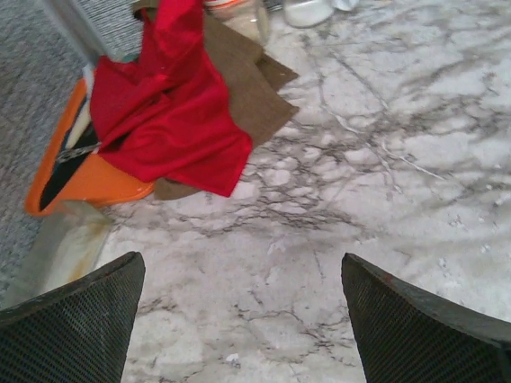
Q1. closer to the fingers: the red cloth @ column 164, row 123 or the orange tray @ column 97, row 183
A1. The red cloth is the nearer one.

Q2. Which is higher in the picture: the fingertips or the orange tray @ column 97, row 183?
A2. The orange tray @ column 97, row 183 is higher in the picture.

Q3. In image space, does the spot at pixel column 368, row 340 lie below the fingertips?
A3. Yes.

